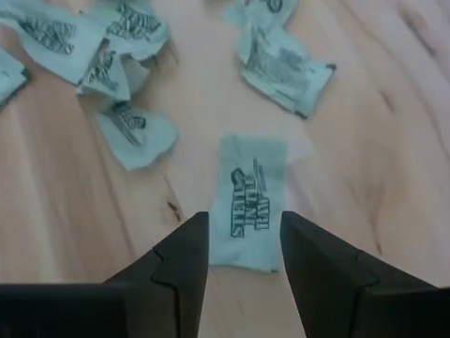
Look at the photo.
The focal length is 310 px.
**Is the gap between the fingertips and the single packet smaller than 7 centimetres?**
Yes.

